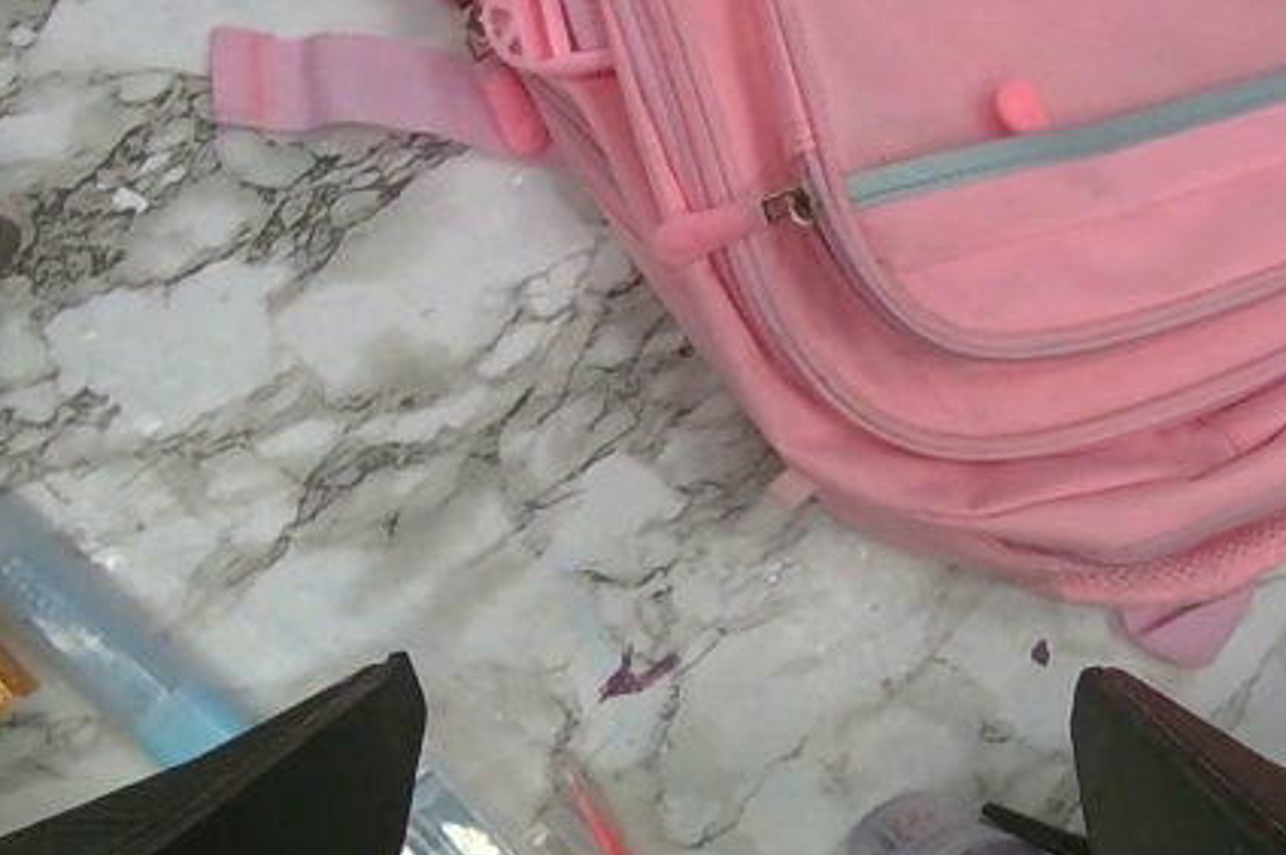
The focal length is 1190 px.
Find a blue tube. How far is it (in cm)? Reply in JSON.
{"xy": [92, 623], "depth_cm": 32.2}
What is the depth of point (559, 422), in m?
0.368
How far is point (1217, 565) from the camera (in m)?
0.385
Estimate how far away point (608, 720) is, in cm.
38.2
